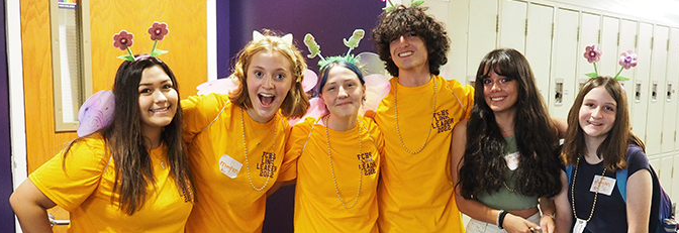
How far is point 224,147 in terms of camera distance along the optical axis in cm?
195

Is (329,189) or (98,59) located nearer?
(329,189)

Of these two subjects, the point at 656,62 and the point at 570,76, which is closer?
the point at 570,76

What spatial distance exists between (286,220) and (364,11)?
146 cm

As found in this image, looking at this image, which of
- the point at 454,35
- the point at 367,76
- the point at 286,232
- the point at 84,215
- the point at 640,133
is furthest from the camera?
the point at 640,133

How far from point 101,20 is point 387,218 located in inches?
81.7

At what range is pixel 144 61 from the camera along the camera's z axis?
1.78 m

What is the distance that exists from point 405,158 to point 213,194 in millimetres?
838

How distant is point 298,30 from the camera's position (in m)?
3.03

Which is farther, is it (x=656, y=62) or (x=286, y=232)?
(x=656, y=62)

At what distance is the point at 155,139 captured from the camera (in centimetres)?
184

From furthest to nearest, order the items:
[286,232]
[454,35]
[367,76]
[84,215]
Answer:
[286,232]
[454,35]
[367,76]
[84,215]

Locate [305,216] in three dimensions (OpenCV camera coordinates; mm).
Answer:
(-146, 435, 2033)

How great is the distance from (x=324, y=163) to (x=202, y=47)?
5.59 ft

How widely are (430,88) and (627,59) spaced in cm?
87

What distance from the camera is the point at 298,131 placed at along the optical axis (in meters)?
2.12

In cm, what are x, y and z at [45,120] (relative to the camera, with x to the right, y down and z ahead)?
(-165, 2, 269)

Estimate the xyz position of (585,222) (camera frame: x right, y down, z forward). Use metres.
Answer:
(1.01, 0.43, 1.86)

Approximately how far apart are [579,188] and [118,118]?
1.82 m

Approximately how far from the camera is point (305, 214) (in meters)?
2.04

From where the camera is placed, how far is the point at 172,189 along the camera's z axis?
1800 millimetres

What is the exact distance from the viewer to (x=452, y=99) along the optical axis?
2.12 metres

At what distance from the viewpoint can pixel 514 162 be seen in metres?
1.92
